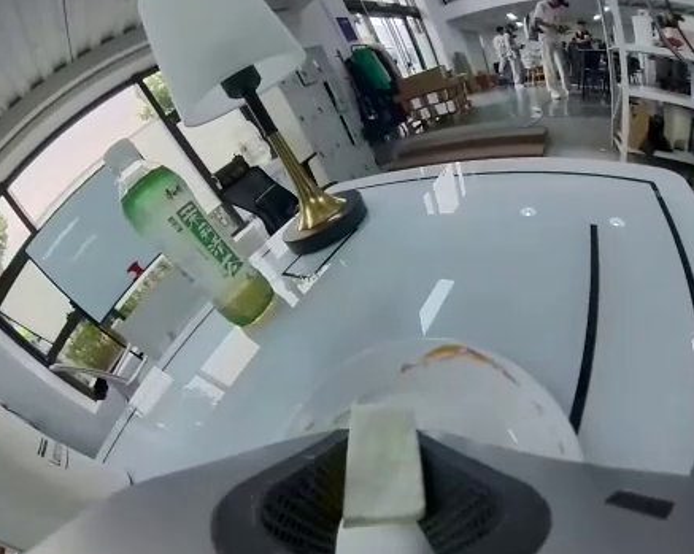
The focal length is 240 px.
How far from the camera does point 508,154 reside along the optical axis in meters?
2.010

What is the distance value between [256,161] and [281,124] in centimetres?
70.6

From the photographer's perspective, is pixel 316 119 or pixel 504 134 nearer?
pixel 504 134

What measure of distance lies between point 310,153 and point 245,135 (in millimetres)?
773

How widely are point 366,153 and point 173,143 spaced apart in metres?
2.387

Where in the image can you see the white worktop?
(493, 246)

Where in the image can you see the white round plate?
(542, 407)

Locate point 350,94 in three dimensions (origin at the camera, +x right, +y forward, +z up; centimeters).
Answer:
(0.1, 288.9, 243.9)

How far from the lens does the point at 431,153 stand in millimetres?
2897

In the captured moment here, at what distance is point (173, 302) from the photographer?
2182mm

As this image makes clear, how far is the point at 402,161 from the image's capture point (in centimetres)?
320.2

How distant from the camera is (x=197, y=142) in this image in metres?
2.413

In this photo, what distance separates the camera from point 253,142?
228.2 centimetres

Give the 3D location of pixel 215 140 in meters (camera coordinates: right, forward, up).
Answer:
(-1.540, 2.543, 1.631)

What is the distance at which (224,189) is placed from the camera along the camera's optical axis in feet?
6.227

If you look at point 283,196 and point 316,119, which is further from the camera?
point 316,119

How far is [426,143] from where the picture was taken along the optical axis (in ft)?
9.480

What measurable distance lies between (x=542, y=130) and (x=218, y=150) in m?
3.519
